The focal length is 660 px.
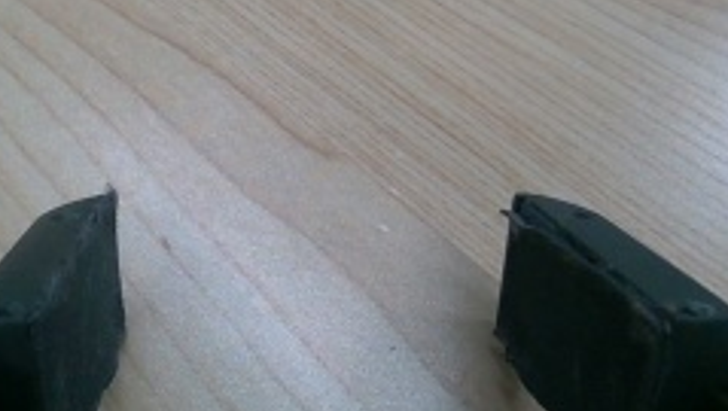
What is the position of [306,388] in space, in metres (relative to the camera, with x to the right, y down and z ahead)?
(-0.009, 0.028, 0.102)

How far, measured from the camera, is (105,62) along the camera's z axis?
12.9cm

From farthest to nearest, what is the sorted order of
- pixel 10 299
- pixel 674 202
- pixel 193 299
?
pixel 674 202, pixel 193 299, pixel 10 299

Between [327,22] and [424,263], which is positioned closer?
[424,263]

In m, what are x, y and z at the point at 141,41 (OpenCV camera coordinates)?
(-0.047, -0.035, 0.133)

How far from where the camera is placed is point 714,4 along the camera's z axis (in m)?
0.158

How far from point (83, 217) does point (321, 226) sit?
0.047 meters

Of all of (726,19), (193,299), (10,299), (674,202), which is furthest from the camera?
(726,19)

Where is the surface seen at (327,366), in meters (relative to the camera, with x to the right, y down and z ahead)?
(-0.006, 0.025, 0.104)

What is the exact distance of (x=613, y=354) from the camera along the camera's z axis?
0.242 feet

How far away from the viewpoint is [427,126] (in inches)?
5.15

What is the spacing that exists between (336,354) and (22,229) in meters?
0.058

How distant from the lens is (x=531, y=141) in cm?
13.2

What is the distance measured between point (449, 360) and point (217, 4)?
88 mm

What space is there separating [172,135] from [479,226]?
0.059m

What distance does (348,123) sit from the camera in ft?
0.423

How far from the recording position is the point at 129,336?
102mm

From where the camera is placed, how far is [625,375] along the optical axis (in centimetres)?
7.2

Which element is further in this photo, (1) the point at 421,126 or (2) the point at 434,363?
(1) the point at 421,126

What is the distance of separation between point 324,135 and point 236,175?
19mm

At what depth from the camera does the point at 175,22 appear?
13.6 cm

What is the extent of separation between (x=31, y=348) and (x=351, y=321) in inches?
2.29

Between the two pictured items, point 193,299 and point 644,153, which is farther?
point 644,153
